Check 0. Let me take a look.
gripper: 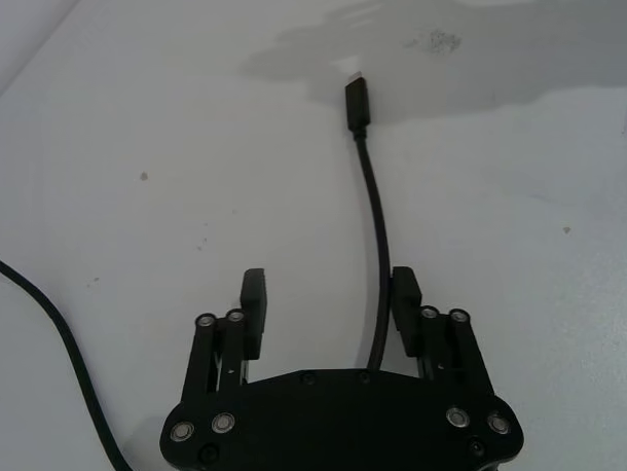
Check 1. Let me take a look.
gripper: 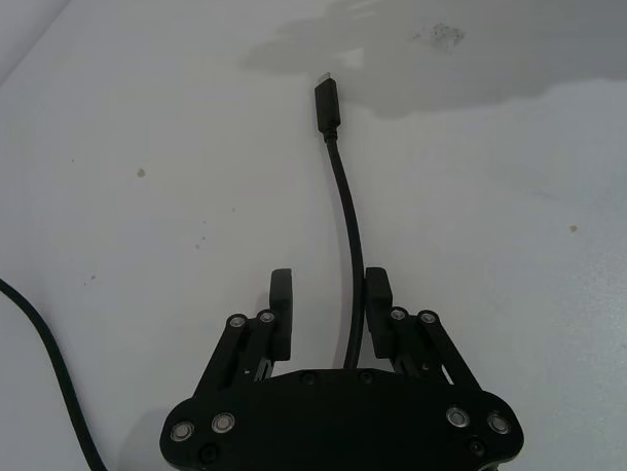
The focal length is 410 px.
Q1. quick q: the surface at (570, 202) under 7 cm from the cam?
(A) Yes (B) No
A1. (B)

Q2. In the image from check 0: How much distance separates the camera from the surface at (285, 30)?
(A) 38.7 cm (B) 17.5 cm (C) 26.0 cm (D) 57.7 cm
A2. (C)

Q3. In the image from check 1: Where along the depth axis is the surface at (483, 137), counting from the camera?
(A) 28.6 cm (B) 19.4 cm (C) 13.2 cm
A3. (B)

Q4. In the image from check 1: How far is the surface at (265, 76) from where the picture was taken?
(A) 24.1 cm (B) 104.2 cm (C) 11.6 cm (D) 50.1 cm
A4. (A)

